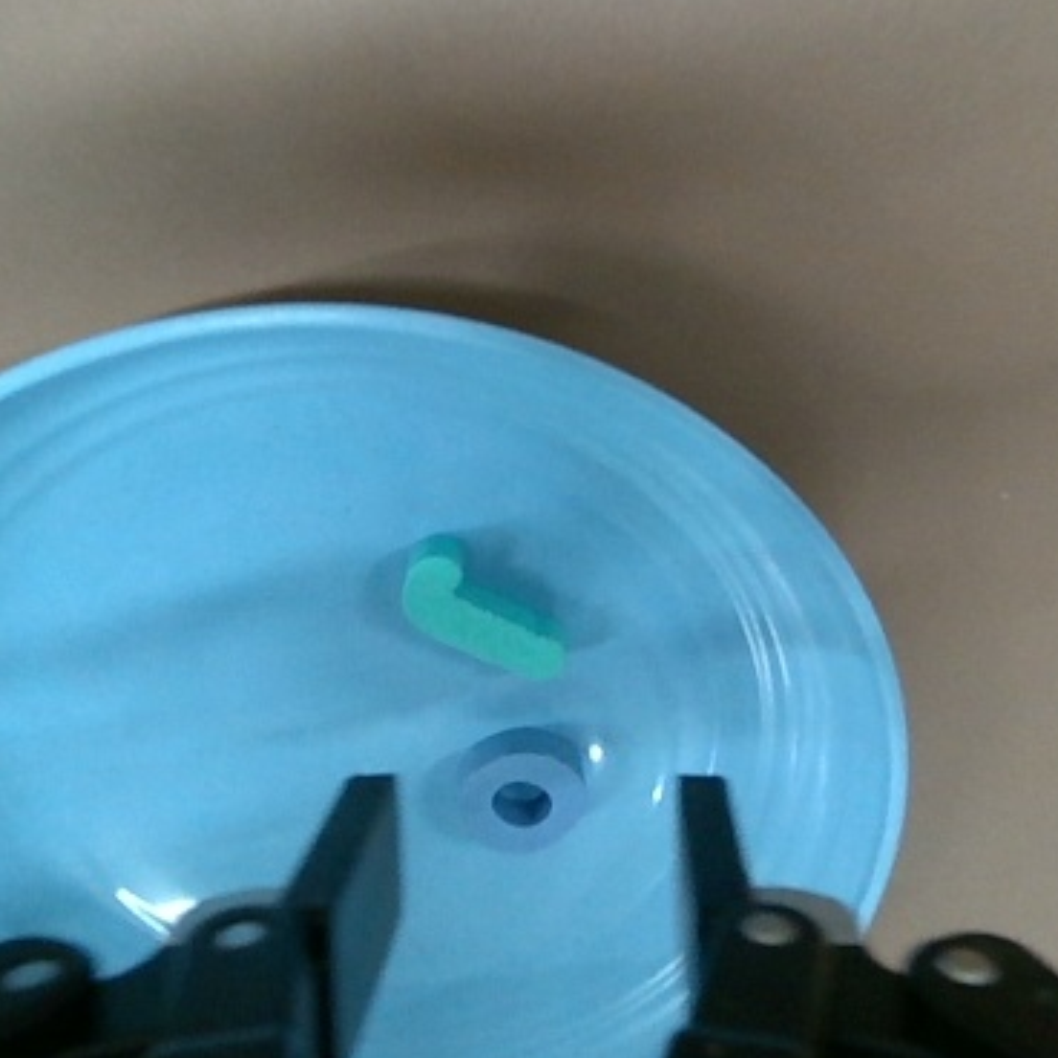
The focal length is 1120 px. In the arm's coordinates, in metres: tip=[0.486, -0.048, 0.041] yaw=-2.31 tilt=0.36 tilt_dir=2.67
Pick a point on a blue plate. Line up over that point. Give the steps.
Blue plate: at (21, 576)
Spot straight below the gripper: (523, 667)
Error right in the picture ≈ -0.083 m
Error up in the picture ≈ 0.024 m
Picture right, in the arm's axes = (cos(yaw), sin(yaw)) = (cos(-2.31), sin(-2.31)) = (-0.674, -0.739)
Picture up, in the arm's axes = (-sin(yaw), cos(yaw)) = (0.739, -0.674)
Move = error right × picture right + error up × picture up = -0.083 × (-0.674, -0.739) + 0.024 × (0.739, -0.674) = (0.074, 0.045) m
Target = tip + move = (0.486, -0.048) + (0.074, 0.045) = (0.560, -0.003) m
Distance to move = √(0.074² + 0.045²) = 0.087 m
Lined up already (within 0.02 m)? 0.087 ≥ 0.02, so no
